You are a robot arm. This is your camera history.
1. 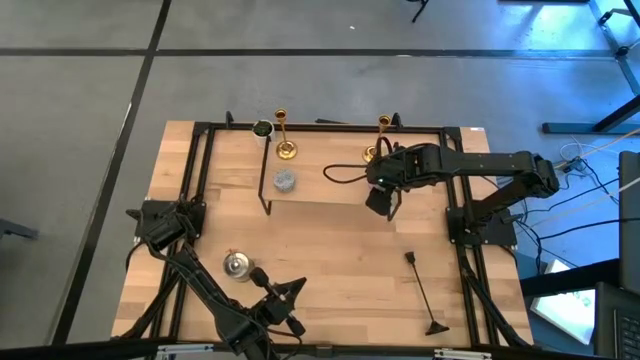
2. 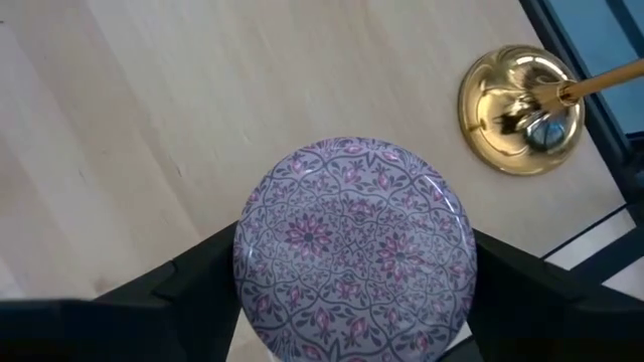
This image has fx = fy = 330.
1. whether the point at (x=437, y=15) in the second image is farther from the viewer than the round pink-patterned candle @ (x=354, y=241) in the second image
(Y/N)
Y.
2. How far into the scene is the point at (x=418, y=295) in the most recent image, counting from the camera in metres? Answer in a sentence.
That's 0.075 m.
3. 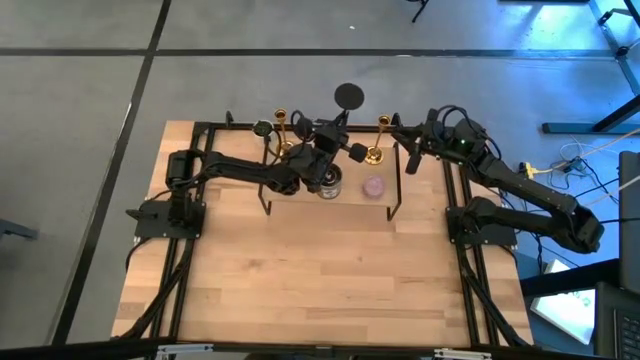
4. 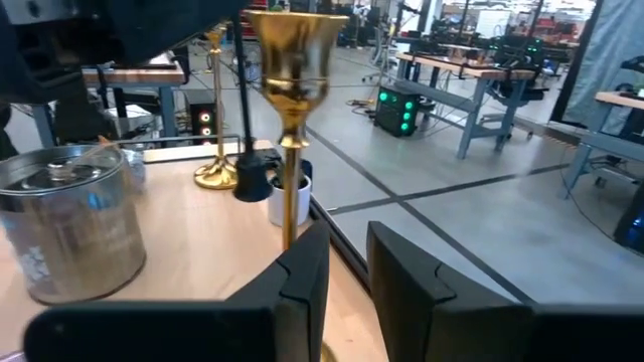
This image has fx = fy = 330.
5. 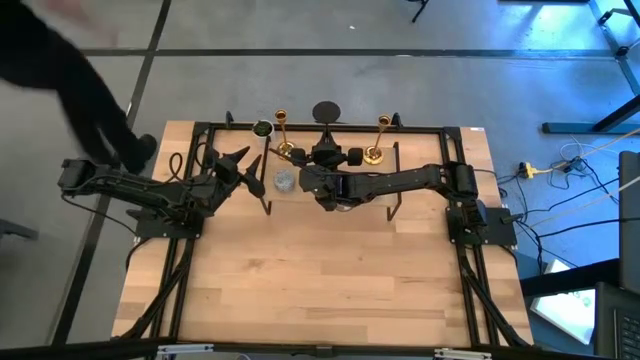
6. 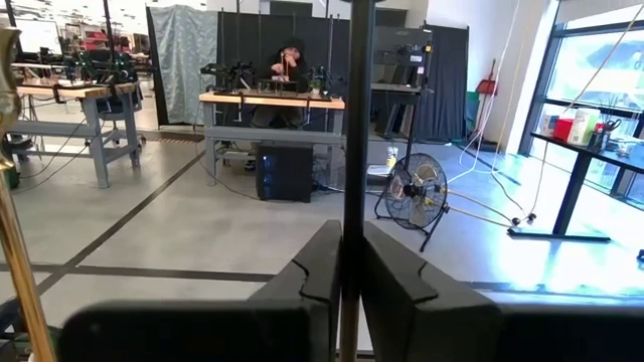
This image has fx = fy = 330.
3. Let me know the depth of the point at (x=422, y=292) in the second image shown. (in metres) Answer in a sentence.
I'd say 0.075 m.
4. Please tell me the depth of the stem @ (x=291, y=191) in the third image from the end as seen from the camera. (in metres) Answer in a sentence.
Its depth is about 0.131 m.
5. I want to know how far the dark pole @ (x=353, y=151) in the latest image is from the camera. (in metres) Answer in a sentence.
The dark pole @ (x=353, y=151) in the latest image sits about 0.092 m away.
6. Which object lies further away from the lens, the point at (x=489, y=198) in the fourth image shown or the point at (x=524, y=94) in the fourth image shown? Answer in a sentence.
The point at (x=524, y=94) in the fourth image shown is the more distant one.
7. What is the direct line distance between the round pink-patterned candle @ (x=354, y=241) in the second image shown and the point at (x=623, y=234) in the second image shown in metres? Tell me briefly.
About 0.393 m, straight-line.
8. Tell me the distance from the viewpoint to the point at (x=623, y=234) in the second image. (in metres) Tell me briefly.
0.329 m or so.
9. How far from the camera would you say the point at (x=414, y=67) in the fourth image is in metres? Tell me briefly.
About 4.030 m.
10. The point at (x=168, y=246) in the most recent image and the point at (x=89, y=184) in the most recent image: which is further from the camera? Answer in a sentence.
That would be the point at (x=89, y=184) in the most recent image.
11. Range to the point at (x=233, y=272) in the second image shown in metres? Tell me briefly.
Around 0.083 m.
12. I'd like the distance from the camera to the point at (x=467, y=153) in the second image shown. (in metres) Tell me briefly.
Maybe 0.315 m.
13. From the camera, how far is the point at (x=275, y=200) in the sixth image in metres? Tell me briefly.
2.803 m from the camera.
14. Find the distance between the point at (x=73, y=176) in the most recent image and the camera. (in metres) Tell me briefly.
Maybe 2.982 m.
